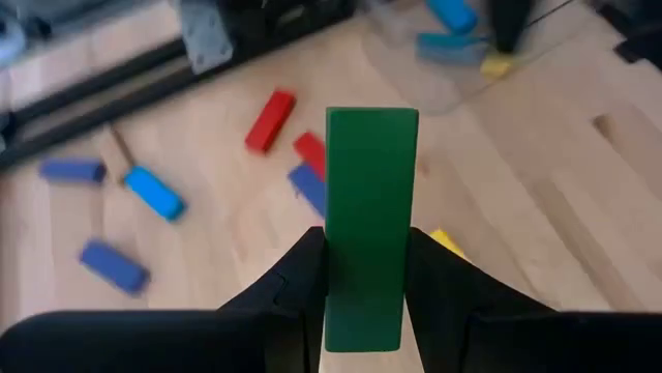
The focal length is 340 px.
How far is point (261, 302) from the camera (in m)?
0.06
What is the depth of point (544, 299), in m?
0.28
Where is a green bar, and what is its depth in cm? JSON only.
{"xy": [370, 134], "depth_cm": 8.9}
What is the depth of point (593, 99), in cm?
33.7
